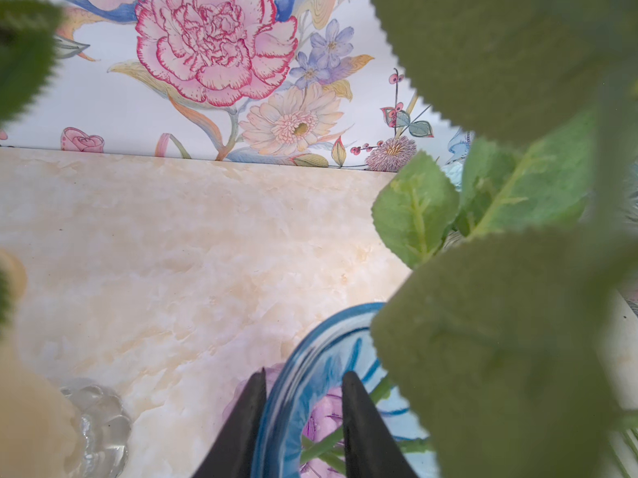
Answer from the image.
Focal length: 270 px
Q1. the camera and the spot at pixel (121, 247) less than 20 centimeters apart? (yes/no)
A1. no

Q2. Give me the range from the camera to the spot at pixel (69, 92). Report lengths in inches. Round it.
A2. 11 inches

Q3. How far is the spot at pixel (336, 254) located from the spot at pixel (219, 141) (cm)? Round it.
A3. 22 centimeters

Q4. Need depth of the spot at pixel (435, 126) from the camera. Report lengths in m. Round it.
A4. 0.44 meters

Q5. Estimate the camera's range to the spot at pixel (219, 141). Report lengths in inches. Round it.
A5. 15 inches

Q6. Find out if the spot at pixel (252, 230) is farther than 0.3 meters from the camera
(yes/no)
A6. yes

